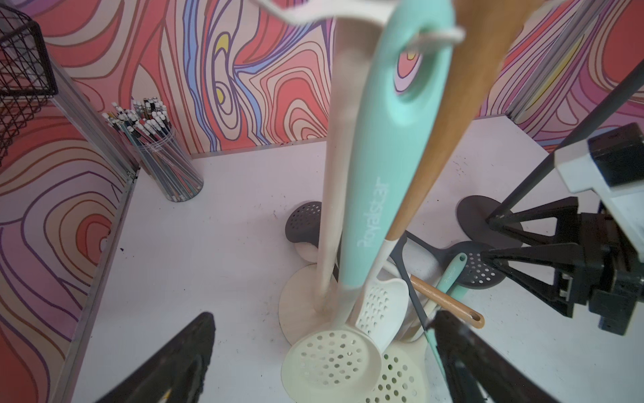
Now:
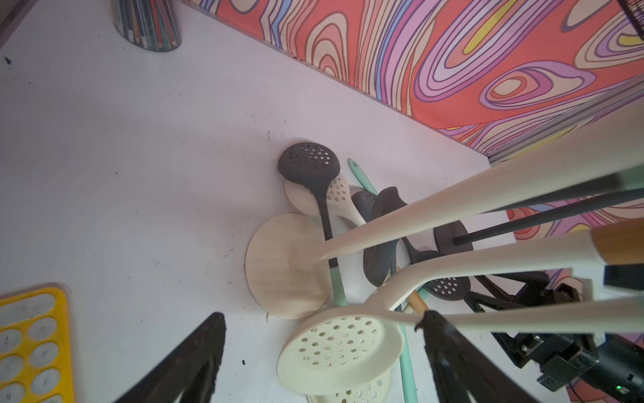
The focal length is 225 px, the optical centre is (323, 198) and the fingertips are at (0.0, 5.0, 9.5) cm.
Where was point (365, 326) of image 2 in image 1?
[343, 339]
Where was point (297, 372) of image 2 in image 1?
[313, 396]
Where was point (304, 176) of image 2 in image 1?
[302, 234]
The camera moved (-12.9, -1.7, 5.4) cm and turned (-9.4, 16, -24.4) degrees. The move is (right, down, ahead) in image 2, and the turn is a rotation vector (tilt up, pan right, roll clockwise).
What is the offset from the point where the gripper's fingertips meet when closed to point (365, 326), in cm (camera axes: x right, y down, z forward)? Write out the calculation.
In image 1: (343, 339)
Lens distortion: small
With the camera's turn undone = (343, 339) rotated by (9.4, -16, 24.4) degrees = (231, 281)
Disparity in x = 231 - 365 = -134 px
Pixels from centre = 231 - 323 = -92 px
Depth = (focal length * move right - pixels from centre * move ahead) / disparity = (225 * (-12.9) - (-92) * 5.4) / (-134) = (-2902.5 - (-496.8)) / (-134) = -2405.7 / (-134) = 18.0 cm
Right of the camera ≈ 3.4 cm
Down from the camera ≈ 9.7 cm
Offset = (right, down, depth) - fingertips = (3.4, 9.7, 18.0) - (0.0, 5.0, 9.5) = (3.4, 4.7, 8.5) cm
Between the fingers? no
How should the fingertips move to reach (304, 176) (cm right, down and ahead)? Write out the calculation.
In image 1: (302, 234)
Lens distortion: small
With the camera's turn undone = (302, 234) rotated by (9.4, -16, 24.4) degrees = (231, 172)
Disparity in x = 231 - 304 = -73 px
Pixels from centre = 231 - 323 = -92 px
Depth = (focal length * move right - pixels from centre * move ahead) / disparity = (225 * (-12.9) - (-92) * 5.4) / (-73) = (-2902.5 - (-496.8)) / (-73) = -2405.7 / (-73) = 33.0 cm
Right of the camera ≈ -2.7 cm
Down from the camera ≈ -3.0 cm
Offset = (right, down, depth) - fingertips = (-2.7, -3.0, 33.0) - (0.0, 5.0, 9.5) = (-2.7, -8.0, 23.5) cm
Between the fingers? no
